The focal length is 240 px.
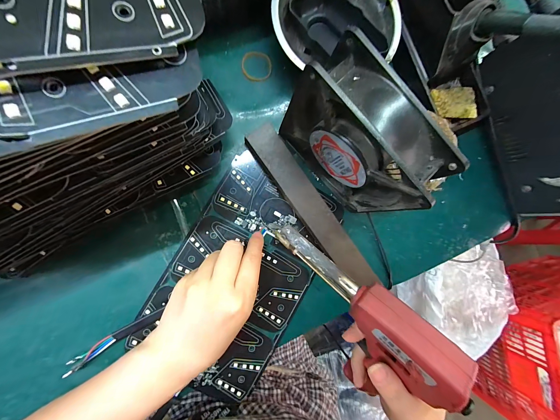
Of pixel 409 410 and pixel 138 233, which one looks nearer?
pixel 409 410

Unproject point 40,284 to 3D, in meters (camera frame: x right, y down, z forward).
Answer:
(-0.218, 0.068, 0.218)

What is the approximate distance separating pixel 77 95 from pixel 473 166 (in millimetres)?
361

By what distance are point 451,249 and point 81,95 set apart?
13.63 inches

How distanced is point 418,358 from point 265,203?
178 millimetres

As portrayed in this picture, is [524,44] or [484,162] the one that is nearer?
[524,44]

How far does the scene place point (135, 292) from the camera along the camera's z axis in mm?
234

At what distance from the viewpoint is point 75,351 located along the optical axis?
222mm

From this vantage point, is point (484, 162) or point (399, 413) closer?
point (399, 413)

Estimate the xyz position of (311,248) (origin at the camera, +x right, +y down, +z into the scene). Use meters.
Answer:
(0.027, 0.033, 0.206)

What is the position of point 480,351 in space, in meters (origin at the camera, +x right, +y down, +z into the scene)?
(0.559, 0.393, 0.666)

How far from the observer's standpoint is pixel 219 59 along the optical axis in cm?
25.3

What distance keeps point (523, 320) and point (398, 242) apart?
2.977 ft

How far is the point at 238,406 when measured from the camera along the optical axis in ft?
0.854

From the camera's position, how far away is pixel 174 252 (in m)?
0.239

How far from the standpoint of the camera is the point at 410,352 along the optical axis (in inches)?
6.15

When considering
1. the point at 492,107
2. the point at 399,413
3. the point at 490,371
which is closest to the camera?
the point at 399,413

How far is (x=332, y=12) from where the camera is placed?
0.255 metres

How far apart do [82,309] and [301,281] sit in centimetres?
21.3

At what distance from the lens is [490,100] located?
0.879ft

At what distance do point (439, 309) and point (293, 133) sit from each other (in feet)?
1.794

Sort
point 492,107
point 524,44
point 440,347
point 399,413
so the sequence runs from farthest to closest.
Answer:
point 492,107
point 524,44
point 399,413
point 440,347

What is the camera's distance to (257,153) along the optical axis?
23.9 centimetres
